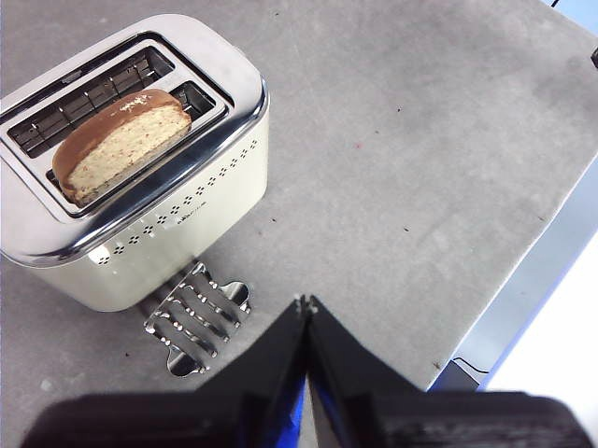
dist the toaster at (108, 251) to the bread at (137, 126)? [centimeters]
10.2 centimeters
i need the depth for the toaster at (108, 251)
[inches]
13.0 inches
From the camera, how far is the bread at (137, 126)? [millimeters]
300 millimeters
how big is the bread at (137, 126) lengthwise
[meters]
0.100 meters
